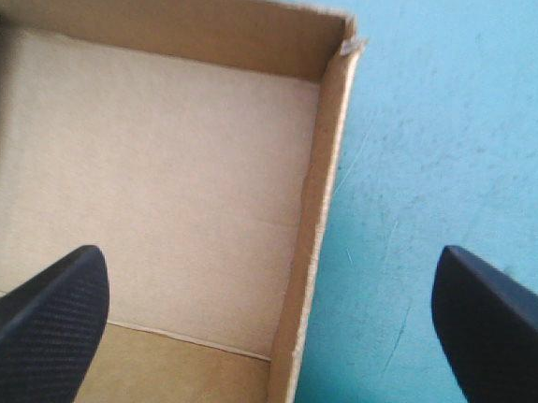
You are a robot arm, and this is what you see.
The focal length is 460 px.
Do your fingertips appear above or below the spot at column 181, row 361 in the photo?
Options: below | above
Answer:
above
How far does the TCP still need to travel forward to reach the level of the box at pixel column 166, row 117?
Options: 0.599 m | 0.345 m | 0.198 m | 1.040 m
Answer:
0.198 m
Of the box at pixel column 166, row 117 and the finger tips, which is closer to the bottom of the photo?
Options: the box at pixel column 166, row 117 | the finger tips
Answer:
the finger tips
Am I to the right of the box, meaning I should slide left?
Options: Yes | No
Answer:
Yes
